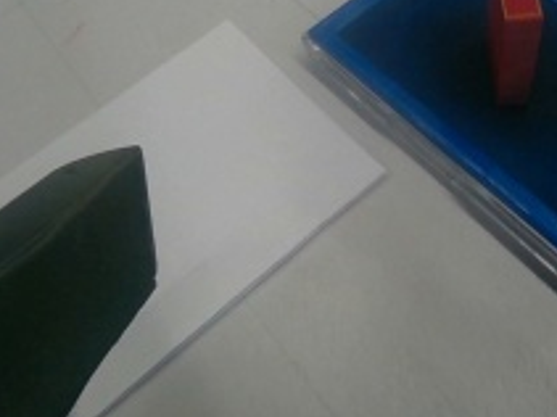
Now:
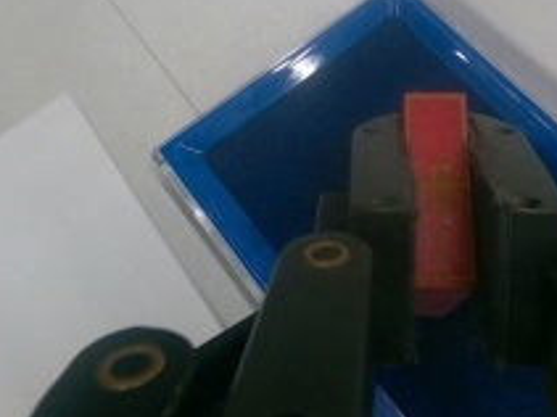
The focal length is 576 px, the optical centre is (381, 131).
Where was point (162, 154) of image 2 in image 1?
[308, 35]
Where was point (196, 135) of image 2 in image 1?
[330, 23]
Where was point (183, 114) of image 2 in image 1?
[312, 25]
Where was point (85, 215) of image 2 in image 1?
[252, 90]
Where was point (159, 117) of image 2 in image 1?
[296, 28]
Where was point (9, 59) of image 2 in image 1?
[183, 4]
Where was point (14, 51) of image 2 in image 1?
out of view
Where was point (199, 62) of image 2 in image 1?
out of view
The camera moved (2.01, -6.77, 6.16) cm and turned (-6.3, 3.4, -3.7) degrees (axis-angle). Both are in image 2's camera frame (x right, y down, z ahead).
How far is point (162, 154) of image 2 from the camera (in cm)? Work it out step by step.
In image 1: (308, 35)
Lens distortion: small
Corrected for the turn = (308, 35) rotated by (6.3, -3.4, 3.7) degrees = (279, -39)
Parallax in y = -39 - 154 = -193 px
Pixels from centre = -39 - 131 = -170 px
Depth = (focal length * move down - pixels from centre * move ahead) / parallax = (576 * (-6.77) - (-170) * 6.16) / (-193) = (-3899.52 - (-1047.2)) / (-193) = -2852.32 / (-193) = 14.8 cm
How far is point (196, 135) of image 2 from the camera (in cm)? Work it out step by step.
In image 1: (330, 23)
Lens distortion: small
Corrected for the turn = (330, 23) rotated by (6.3, -3.4, 3.7) degrees = (303, -50)
Parallax in y = -50 - 135 = -185 px
Pixels from centre = -50 - 131 = -181 px
Depth = (focal length * move down - pixels from centre * move ahead) / parallax = (576 * (-6.77) - (-181) * 6.16) / (-185) = (-3899.52 - (-1114.96)) / (-185) = -2784.56 / (-185) = 15.1 cm
